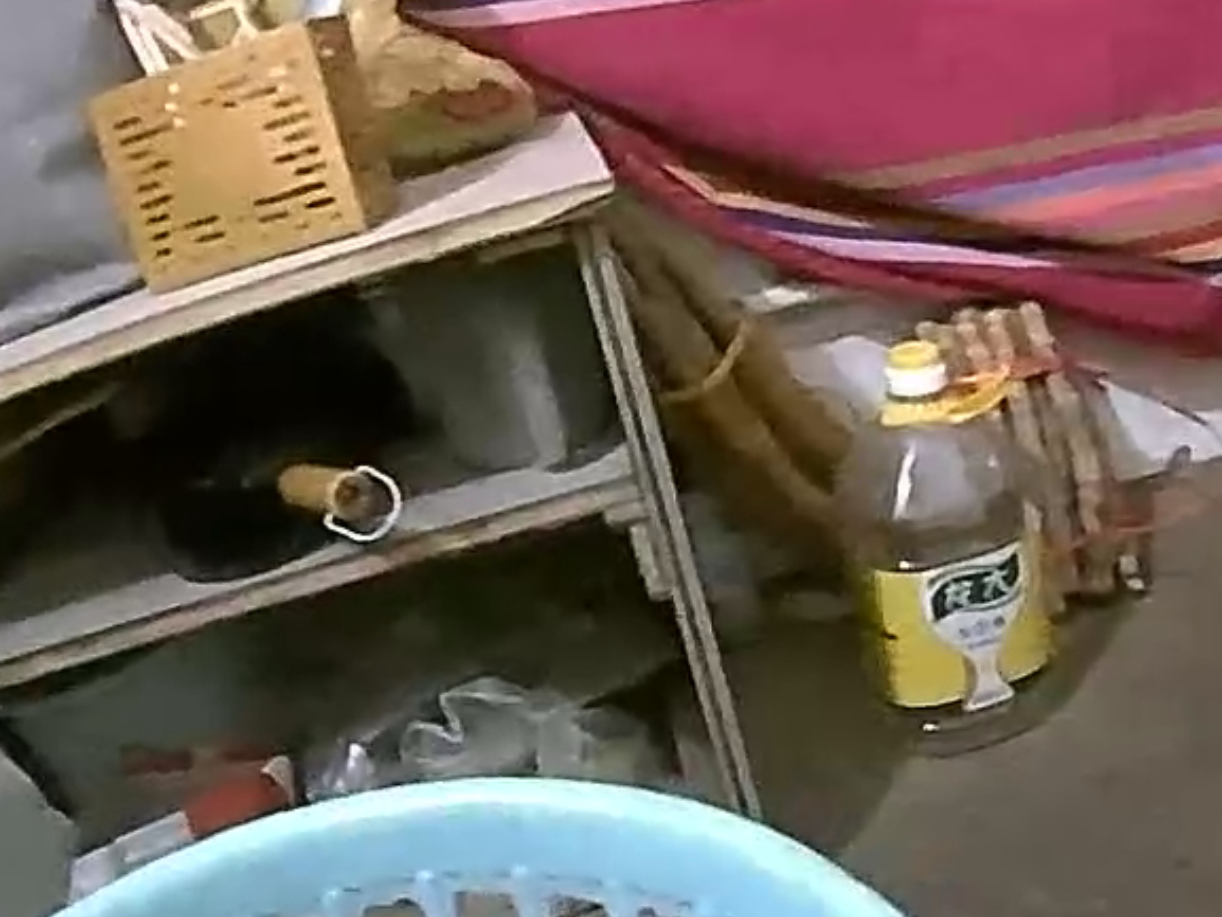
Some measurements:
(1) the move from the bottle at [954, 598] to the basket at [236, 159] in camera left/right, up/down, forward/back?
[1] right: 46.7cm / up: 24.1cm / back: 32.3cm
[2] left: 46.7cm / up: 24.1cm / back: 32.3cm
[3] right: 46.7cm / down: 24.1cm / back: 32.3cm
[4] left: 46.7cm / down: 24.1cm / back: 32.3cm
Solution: 2
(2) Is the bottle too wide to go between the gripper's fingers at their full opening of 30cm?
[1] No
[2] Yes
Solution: 1
